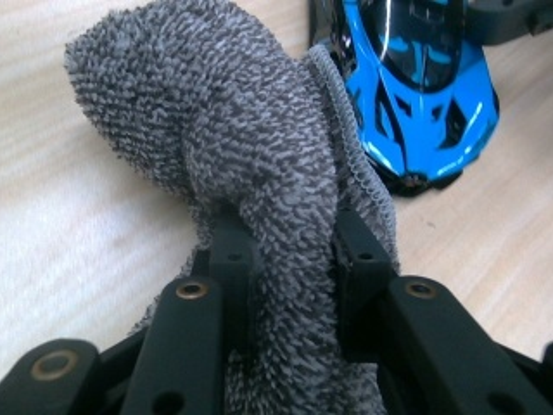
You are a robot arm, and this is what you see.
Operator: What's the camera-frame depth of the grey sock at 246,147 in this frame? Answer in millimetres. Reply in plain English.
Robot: I'd say 75 mm.
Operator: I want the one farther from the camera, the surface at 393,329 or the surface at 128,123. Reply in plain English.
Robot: The surface at 128,123 is more distant.
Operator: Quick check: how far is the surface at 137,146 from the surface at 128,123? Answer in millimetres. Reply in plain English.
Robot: Estimated: 6 mm.
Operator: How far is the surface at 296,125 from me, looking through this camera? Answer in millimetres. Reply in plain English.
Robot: Roughly 77 mm.
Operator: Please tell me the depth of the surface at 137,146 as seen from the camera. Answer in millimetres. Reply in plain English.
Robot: 88 mm from the camera.
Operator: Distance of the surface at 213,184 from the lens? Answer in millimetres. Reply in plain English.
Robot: That's 80 mm.
